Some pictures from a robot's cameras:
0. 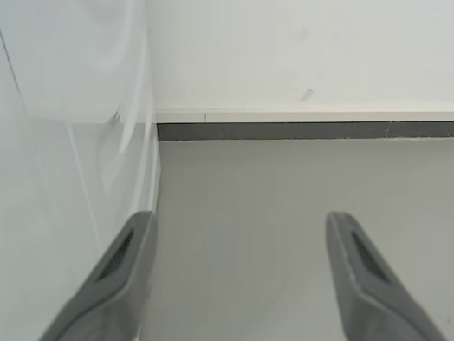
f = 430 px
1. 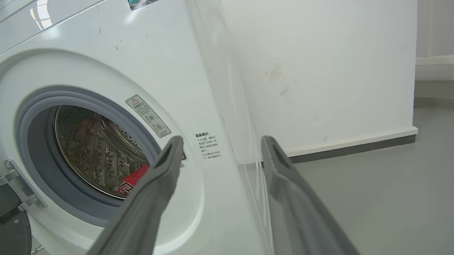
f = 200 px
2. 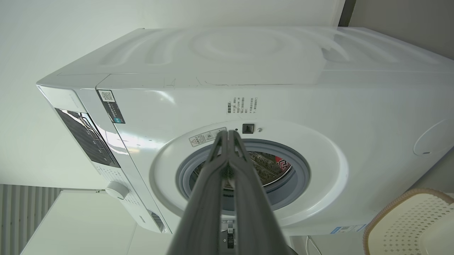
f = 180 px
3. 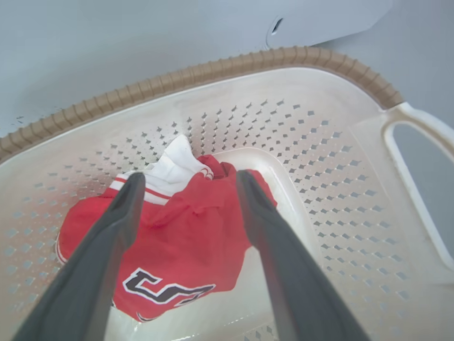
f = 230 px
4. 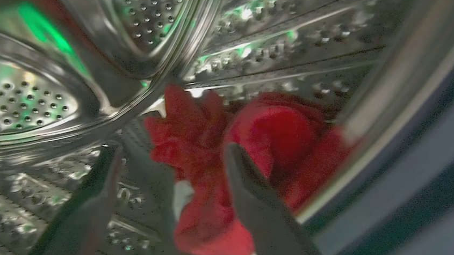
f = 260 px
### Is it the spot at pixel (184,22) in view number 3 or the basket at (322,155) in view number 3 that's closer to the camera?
the spot at pixel (184,22) in view number 3

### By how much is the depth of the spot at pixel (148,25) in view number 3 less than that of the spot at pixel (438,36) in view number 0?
65.8 cm

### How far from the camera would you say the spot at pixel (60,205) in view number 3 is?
19.6 cm

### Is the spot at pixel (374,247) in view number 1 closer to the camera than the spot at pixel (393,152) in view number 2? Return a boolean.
false

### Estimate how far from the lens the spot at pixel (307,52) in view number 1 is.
80.6 cm

